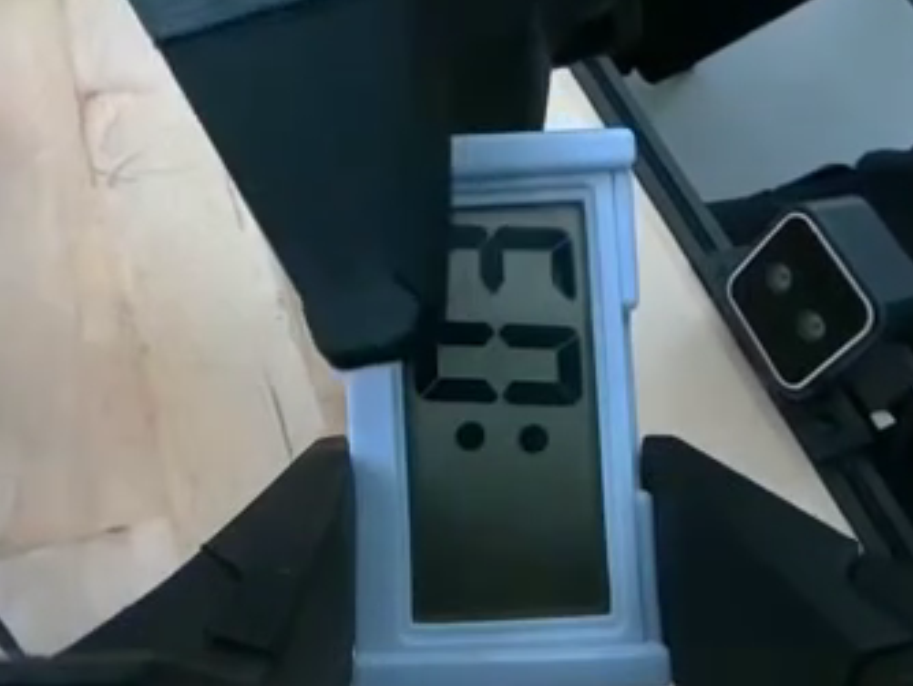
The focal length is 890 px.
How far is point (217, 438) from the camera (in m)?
0.238
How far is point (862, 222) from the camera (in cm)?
25.5
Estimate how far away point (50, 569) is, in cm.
21.2
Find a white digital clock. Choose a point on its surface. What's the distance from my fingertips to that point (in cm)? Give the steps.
Where the fingertips would meet: at (511, 472), depth ≈ 11.0 cm
White digital clock: at (504, 517), depth ≈ 9.5 cm
Forward = object depth - fingertip depth = 9.5 - 11.0 = -1.5 cm
Right of the fingertips ≈ -0.2 cm
Down from the fingertips ≈ 0.2 cm
Total distance = √(forward² + right² + down²) = √((-1.5)² + (-0.2)² + 0.2²) = 1.5 cm
